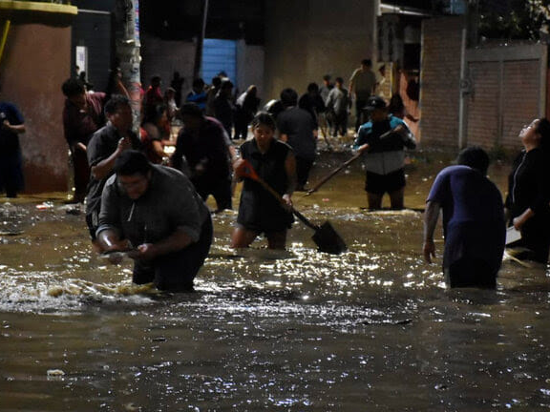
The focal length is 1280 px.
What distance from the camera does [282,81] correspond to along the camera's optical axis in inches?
1836

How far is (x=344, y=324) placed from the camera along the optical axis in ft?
26.4

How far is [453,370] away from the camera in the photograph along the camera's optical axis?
6748 millimetres

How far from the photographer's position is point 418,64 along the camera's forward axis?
35.4 meters

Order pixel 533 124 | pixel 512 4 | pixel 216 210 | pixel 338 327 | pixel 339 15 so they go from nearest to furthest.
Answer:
pixel 338 327
pixel 533 124
pixel 216 210
pixel 512 4
pixel 339 15

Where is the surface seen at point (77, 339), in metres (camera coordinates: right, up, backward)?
(-1.15, -0.78, -7.48)

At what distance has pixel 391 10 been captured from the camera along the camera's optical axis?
145 ft

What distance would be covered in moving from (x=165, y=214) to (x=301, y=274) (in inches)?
90.7

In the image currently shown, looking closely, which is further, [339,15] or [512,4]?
[339,15]

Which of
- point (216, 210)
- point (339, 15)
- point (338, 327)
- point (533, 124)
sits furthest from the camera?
point (339, 15)

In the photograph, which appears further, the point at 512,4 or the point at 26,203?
the point at 512,4

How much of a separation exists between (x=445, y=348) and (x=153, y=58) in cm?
3956

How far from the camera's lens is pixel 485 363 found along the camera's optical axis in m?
6.92

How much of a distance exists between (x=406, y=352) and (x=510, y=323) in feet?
3.99

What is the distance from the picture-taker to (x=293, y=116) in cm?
1695

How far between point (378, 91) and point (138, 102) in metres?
22.6

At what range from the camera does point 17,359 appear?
22.8ft

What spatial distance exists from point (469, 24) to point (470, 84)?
1642 mm

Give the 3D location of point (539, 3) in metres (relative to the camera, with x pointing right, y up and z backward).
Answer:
(6.48, 4.98, -31.38)

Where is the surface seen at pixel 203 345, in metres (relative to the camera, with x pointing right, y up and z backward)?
(-0.41, -0.80, -7.35)

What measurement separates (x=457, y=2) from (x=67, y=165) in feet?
93.1

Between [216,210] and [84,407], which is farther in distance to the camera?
[216,210]

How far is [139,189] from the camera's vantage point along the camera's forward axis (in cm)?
815
